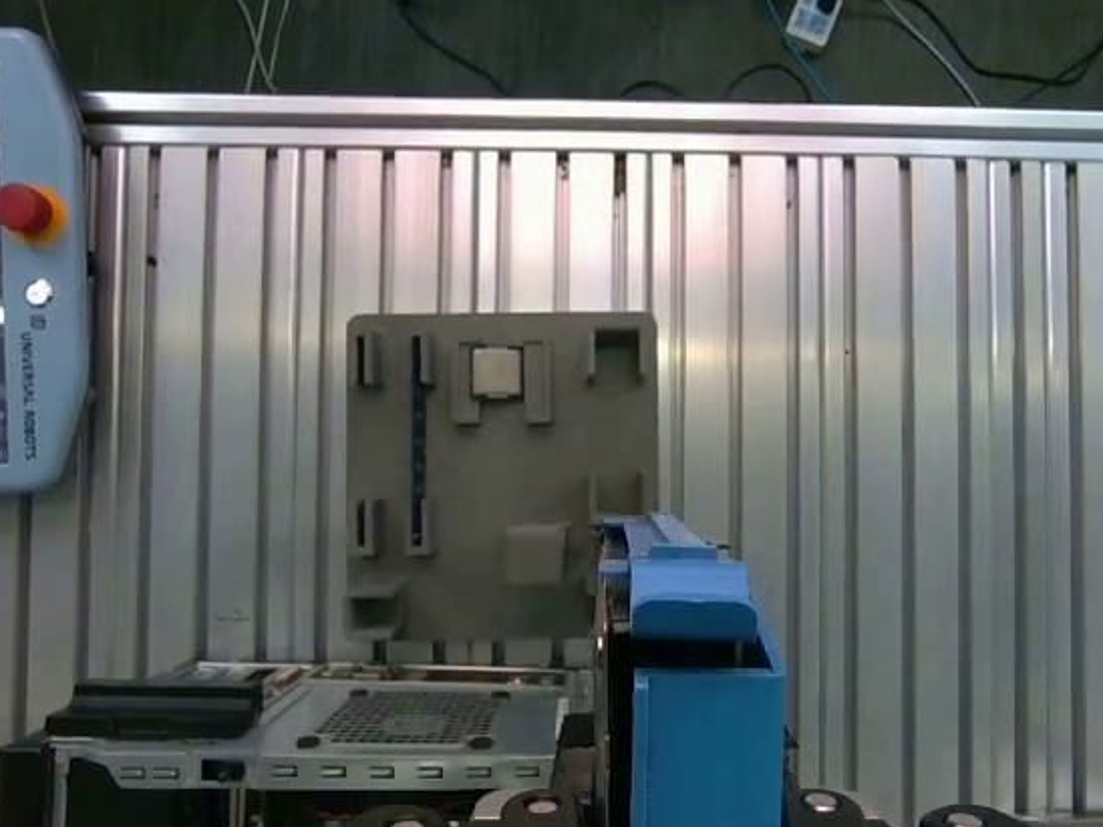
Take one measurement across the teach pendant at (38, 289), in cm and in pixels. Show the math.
Actual size: about 28.8 cm
Edge pixels: (38, 41), (38, 489)
Size in pixels = 489 - 41 = 448 px
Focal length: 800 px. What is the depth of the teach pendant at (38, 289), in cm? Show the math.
Depth = focal length * actual size / size in pixels = 800 * 28.8 / 448 = 51.4 cm
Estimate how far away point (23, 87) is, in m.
0.502
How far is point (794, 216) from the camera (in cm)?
55.7
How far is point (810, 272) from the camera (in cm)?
55.3
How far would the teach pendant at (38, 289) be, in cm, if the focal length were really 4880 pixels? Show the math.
Depth = focal length * actual size / size in pixels = 4880 * 28.8 / 448 = 313.7 cm
